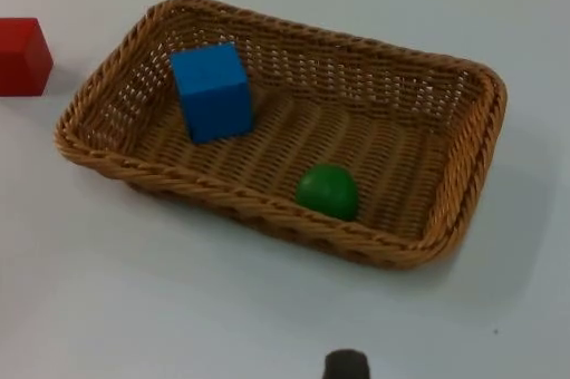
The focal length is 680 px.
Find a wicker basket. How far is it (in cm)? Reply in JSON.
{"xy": [452, 190], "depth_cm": 45.8}
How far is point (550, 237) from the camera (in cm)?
48.9
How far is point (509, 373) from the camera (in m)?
0.420
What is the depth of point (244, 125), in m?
0.532
